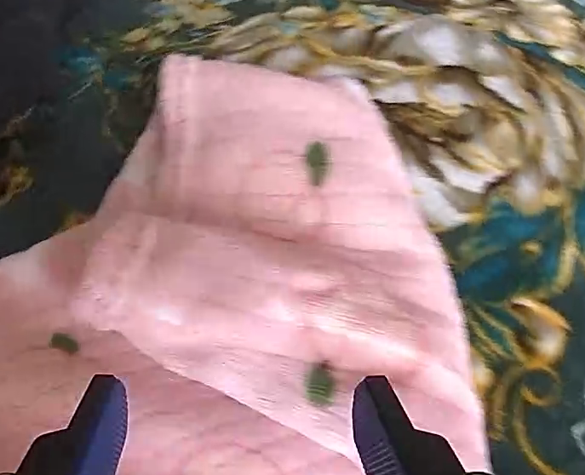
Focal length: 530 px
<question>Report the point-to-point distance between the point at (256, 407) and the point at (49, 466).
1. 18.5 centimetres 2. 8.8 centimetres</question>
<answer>2</answer>
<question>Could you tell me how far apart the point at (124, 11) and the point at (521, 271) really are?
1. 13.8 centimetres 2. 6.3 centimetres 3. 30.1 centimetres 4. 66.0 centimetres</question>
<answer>3</answer>
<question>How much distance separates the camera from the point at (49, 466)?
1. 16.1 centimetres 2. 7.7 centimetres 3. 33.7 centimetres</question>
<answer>2</answer>
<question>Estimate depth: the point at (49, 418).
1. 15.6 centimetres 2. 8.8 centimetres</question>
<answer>1</answer>
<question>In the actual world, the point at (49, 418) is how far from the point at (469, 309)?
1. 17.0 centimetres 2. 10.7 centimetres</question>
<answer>1</answer>
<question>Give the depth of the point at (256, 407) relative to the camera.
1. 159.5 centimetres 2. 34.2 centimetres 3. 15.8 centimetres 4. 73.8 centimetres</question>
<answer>3</answer>
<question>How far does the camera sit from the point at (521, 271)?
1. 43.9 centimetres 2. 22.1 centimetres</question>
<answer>2</answer>
